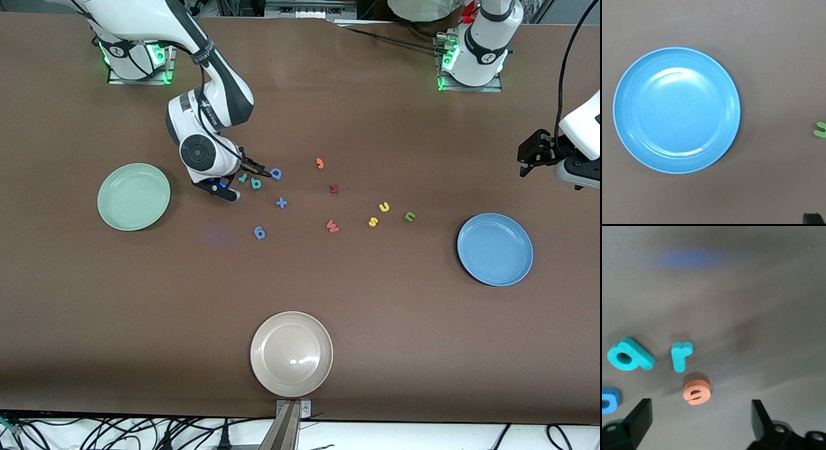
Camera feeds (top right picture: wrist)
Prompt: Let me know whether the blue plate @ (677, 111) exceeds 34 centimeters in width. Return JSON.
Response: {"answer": false}

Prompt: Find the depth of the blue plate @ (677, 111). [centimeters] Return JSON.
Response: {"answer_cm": 55}

